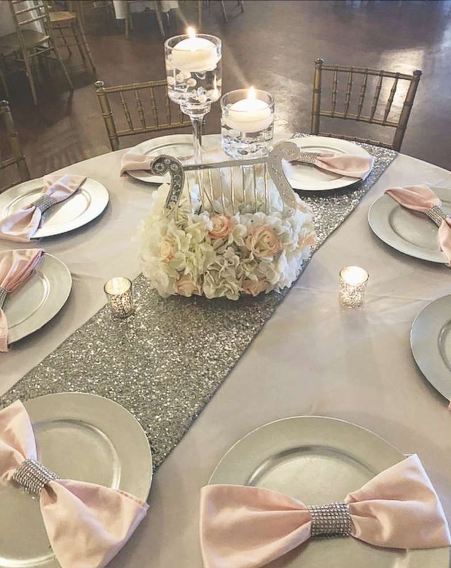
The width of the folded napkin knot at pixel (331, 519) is 4.2 cm.
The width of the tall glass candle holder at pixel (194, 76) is 9.2 cm.
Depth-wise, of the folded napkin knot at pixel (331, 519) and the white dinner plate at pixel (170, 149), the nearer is the folded napkin knot.
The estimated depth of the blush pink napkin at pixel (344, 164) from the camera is 159.8 cm.
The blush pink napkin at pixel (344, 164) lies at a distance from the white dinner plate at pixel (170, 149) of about 37.5 cm.
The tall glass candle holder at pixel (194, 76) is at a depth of 139.2 cm.
